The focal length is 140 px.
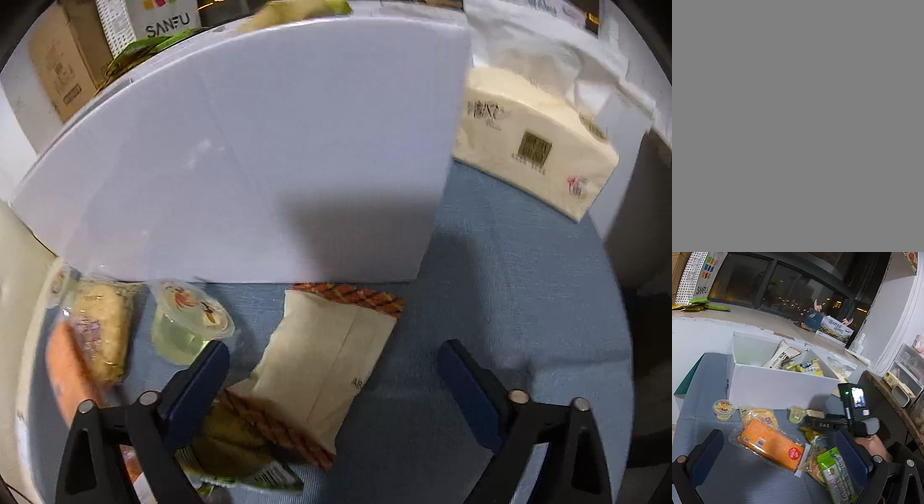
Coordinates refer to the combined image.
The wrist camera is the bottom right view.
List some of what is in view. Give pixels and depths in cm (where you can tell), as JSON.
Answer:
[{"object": "white box", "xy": [780, 386], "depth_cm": 28.9}, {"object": "SANFU bag", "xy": [703, 273]}, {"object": "jelly cup", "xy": [723, 409], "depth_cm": 23.2}, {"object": "orange pack", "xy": [771, 444], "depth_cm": 22.2}, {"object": "green pack", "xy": [835, 472], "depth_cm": 21.4}]

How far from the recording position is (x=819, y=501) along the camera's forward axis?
0.176 m

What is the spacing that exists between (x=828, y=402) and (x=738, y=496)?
412mm

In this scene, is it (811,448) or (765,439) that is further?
(811,448)

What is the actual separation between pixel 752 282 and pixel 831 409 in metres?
0.930

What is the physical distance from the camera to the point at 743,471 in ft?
0.572

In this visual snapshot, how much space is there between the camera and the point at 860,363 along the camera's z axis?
78.7 cm

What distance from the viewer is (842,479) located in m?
0.206

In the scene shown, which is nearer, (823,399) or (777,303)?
(823,399)

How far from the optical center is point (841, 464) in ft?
0.758

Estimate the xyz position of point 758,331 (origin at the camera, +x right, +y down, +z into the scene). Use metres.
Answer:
(-0.136, -0.170, 0.451)

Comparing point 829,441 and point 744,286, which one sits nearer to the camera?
point 829,441

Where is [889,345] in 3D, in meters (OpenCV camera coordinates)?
(0.609, -0.227, 0.725)

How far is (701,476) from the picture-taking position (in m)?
0.051

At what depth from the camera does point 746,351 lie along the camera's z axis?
41.0 centimetres

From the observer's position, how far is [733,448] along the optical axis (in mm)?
202

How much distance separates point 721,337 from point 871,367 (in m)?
0.869

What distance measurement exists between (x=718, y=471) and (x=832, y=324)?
95.5 centimetres
